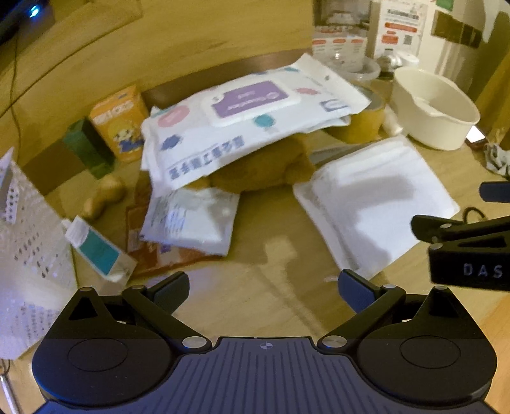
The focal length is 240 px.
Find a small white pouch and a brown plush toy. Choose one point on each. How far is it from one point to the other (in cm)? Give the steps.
Small white pouch: pixel (191, 220), depth ≈ 26.1 cm
Brown plush toy: pixel (261, 168), depth ≈ 25.1 cm
Difference in the image plane ≈ 9.7 cm
Depth difference = 26.1 - 25.1 = 1.0 cm
Straight-line distance = √(difference in the image plane² + depth difference²) = √(9.7² + 1.0²) = 9.8 cm
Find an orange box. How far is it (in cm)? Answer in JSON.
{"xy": [119, 120], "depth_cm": 28.4}
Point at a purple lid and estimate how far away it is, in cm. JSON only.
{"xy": [250, 101], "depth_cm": 24.7}
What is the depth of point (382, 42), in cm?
37.0
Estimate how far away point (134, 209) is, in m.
0.292
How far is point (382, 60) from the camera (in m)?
0.411
